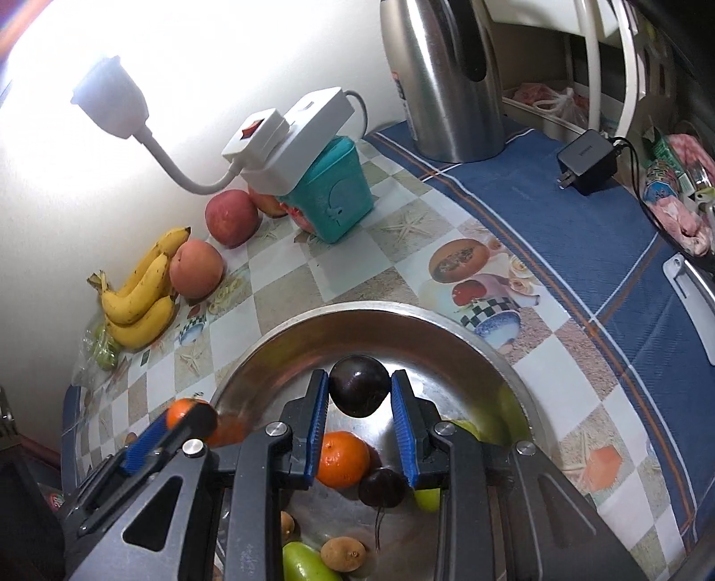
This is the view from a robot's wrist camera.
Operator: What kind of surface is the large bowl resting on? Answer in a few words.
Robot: A checked, patterned table covering
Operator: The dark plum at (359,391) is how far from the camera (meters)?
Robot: It's roughly 0.112 metres from the lens.
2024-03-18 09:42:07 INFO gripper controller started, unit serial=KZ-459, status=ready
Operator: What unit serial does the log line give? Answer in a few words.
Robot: KZ-459
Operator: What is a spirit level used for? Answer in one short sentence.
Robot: It is used to check whether a surface is perfectly horizontal or vertical.
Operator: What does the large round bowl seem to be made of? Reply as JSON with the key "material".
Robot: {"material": "metal"}
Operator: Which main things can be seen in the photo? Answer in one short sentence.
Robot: There are bananas, other fruit, a large bowl, a kettle, a teal container, a white power adapter and a gripper.
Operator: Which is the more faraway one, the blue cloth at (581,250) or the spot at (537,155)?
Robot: Probably the spot at (537,155).
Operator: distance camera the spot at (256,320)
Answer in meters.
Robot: The depth is 0.255 metres.
